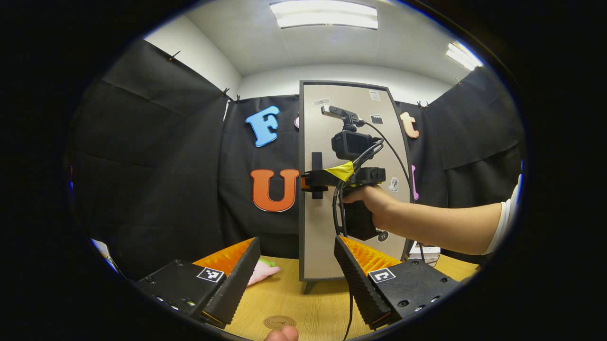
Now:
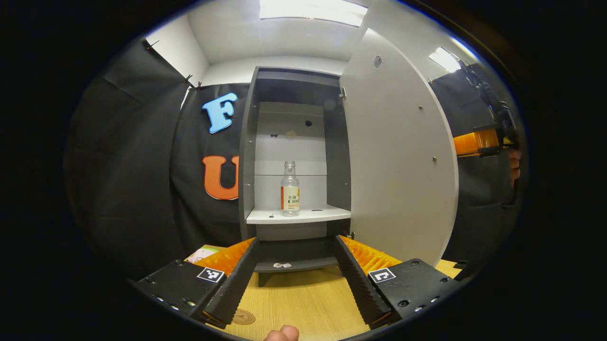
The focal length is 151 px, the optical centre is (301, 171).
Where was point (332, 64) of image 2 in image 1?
[364, 71]
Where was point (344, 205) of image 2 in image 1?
hidden
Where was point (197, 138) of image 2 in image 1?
[243, 152]
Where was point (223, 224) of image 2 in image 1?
[271, 235]
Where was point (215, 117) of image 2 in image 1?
[259, 131]
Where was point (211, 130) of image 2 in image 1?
[257, 144]
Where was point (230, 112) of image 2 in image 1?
[274, 125]
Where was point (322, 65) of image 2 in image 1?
[355, 72]
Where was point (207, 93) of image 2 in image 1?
[248, 106]
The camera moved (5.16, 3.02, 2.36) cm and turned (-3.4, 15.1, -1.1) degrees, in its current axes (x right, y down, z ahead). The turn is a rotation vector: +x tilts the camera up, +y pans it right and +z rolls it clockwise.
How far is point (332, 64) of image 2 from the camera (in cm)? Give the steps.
Match in image 1: (364, 71)
Lens distortion: too large to triangulate
Depth ~ 150.4 cm
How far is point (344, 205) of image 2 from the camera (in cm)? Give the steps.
Match in image 1: hidden, so can't triangulate
Depth ~ 52.2 cm
